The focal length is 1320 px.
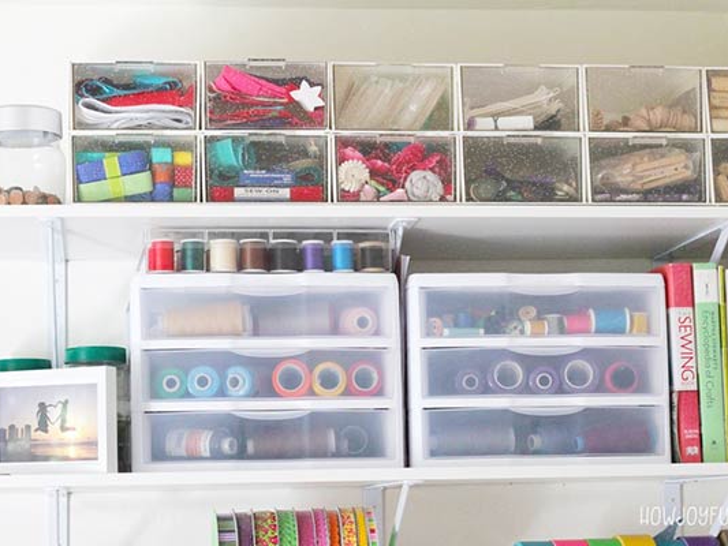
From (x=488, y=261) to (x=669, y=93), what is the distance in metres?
0.42

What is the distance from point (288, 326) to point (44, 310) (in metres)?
0.47

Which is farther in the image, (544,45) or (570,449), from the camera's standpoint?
(544,45)

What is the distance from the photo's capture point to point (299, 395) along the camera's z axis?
1.74 meters

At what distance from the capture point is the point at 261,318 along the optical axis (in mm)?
1764

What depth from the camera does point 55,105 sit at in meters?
2.07

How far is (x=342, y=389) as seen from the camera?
1752mm

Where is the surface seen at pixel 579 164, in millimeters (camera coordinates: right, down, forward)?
(295, -148, 1804)

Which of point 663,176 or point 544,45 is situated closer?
point 663,176

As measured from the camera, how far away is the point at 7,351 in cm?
201

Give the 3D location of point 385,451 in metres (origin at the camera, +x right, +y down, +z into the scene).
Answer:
(0.03, 0.24, 1.75)

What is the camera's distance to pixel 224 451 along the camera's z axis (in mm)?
1729

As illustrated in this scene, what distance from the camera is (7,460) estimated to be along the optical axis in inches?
67.7

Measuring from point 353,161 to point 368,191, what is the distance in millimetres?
46

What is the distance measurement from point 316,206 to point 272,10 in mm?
517

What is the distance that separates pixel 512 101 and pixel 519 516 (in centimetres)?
66

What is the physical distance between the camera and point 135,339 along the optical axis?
5.69ft

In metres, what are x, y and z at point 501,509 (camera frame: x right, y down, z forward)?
(0.21, 0.37, 2.04)

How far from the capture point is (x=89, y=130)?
1760 mm

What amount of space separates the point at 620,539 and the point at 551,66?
67 centimetres

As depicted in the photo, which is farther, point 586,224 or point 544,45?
point 544,45
